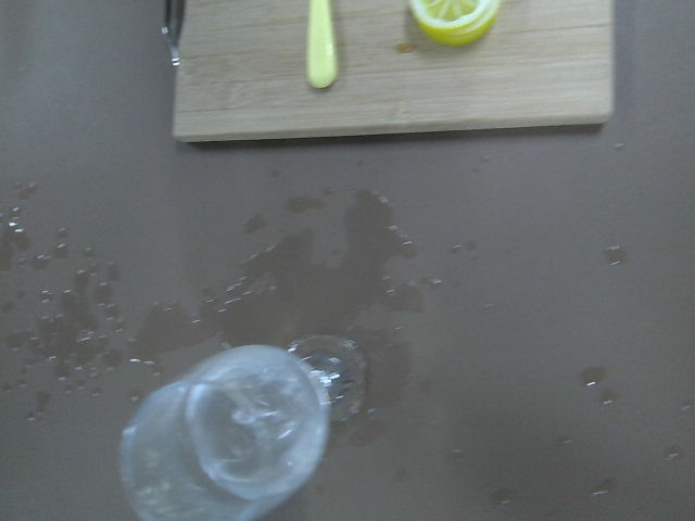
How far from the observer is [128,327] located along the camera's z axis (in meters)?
0.424

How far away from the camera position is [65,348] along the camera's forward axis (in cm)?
43.6

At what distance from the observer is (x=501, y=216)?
0.367m

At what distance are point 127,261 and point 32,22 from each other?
0.252 meters

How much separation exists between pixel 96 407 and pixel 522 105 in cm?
41.7

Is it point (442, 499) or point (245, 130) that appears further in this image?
point (245, 130)

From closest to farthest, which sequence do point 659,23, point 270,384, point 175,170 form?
point 270,384
point 659,23
point 175,170

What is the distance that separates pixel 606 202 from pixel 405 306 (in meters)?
0.160

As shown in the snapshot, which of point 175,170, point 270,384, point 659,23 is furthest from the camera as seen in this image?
point 175,170

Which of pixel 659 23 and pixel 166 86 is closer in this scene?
pixel 659 23

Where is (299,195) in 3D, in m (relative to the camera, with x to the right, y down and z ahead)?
(-0.040, -0.050, 0.401)

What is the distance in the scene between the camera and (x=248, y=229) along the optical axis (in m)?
0.408

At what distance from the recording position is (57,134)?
1.488 feet

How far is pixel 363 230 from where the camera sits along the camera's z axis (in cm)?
38.8

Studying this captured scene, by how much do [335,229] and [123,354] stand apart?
20.9cm

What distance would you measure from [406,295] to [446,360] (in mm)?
56

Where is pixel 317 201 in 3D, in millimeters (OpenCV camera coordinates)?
(-25, -46, 397)

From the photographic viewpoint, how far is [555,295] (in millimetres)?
356

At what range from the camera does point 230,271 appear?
1.340 feet

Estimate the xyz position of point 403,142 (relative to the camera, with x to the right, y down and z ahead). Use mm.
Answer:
(42, -89, 386)

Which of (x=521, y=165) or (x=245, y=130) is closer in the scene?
(x=521, y=165)

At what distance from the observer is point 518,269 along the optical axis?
1.188ft

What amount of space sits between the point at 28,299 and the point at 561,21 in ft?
1.608
